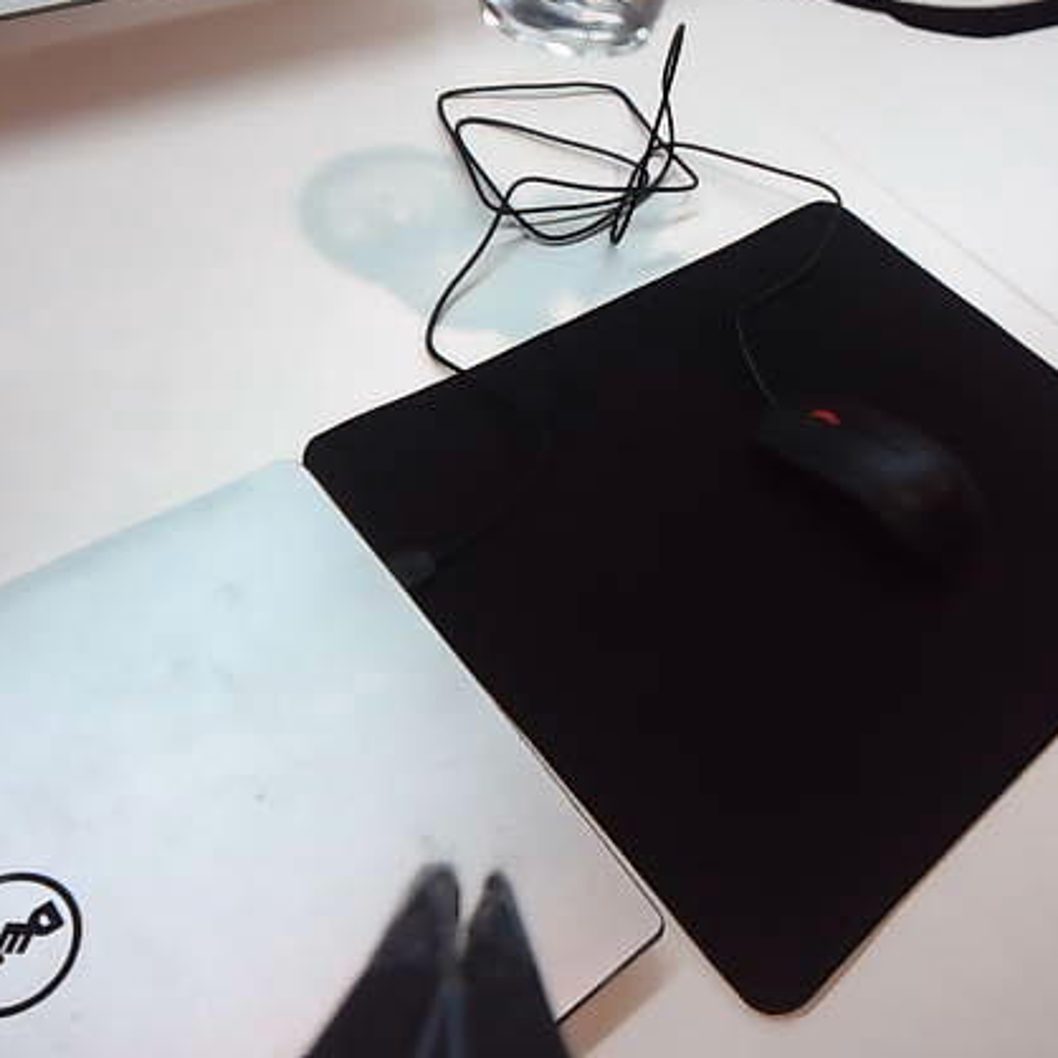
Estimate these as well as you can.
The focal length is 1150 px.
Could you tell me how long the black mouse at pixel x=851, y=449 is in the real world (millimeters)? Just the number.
98

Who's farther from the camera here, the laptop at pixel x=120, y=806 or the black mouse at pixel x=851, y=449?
black mouse

